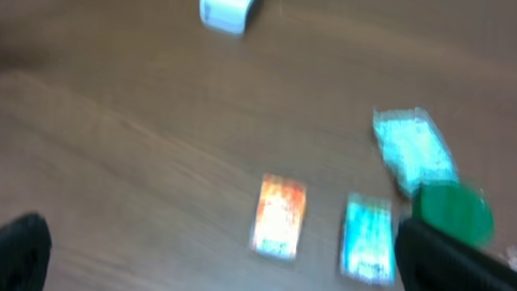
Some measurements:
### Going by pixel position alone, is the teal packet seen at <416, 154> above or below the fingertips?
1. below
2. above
2

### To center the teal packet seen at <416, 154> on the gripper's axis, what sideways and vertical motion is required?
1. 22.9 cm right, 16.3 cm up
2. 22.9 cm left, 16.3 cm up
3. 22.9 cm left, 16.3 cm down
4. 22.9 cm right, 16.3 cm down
4

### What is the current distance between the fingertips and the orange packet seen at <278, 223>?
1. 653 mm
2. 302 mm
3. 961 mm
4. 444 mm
2

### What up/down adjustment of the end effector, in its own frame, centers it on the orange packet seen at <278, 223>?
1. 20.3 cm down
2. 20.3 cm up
1

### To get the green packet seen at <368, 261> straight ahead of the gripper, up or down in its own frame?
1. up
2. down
2

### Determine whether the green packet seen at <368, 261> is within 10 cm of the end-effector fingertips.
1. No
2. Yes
1

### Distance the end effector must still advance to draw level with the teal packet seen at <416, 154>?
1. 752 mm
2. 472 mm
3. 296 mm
3

